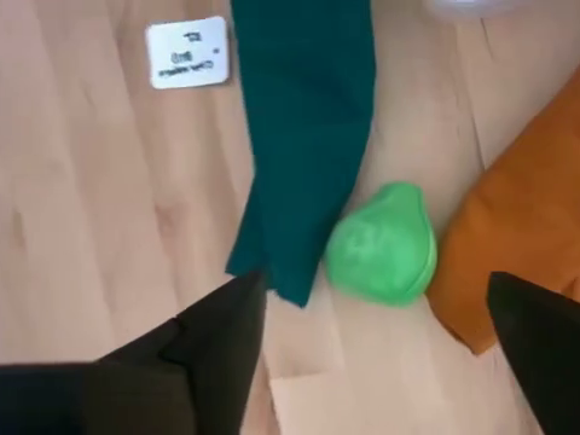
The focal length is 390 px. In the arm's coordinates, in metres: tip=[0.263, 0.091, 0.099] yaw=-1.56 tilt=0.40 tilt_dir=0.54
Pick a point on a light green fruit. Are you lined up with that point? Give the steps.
Light green fruit: pixel (380, 257)
Where the gripper would land: (391, 262)
Gap right in the picture ~ -0.005 m
Gap up in the picture ~ 0.002 m
Picture right, in the arm's axes = (cos(yaw), sin(yaw)) = (cos(-1.56), sin(-1.56)) = (0.011, -1.000)
Picture up, in the arm's axes = (-sin(yaw), cos(yaw)) = (1.000, 0.011)
Move = gap right * picture right + gap up * picture up = -0.005 * (0.011, -1.000) + 0.002 * (1.000, 0.011) = (0.002, 0.005) m
Goal = tip + move = (0.263, 0.091) + (0.002, 0.005) = (0.265, 0.096) m
Distance to move = sqrt(0.002**2 + 0.005**2) = 0.005 m
Lined up (within 0.02 m)? 0.005 < 0.02, so yes
